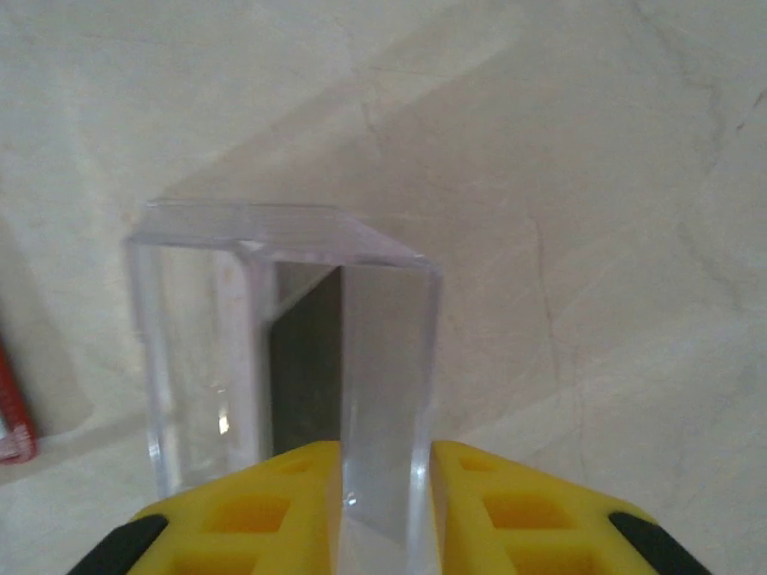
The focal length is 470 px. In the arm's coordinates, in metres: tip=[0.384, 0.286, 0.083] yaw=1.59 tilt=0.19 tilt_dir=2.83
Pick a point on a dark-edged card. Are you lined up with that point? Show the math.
Dark-edged card: at (306, 359)
Going straight down, the gripper lands at: (371, 341)
Offset right in the picture ≈ -0.022 m
Offset up in the picture ≈ -0.006 m
Picture right, in the arm's axes = (cos(yaw), sin(yaw)) = (cos(1.59), sin(1.59)) = (-0.019, 1.000)
Picture up, in the arm's axes = (-sin(yaw), cos(yaw)) = (-1.000, -0.019)
Move = offset right × picture right + offset up × picture up = -0.022 × (-0.019, 1.000) + (-0.006) × (-1.000, -0.019) = (0.006, -0.022) m
Goal = tip + move = (0.384, 0.286) + (0.006, -0.022) = (0.390, 0.264) m
Distance to move = √(0.006² + (-0.022)²) = 0.023 m
Lined up (within 0.02 m)? 0.023 ≥ 0.02, so no
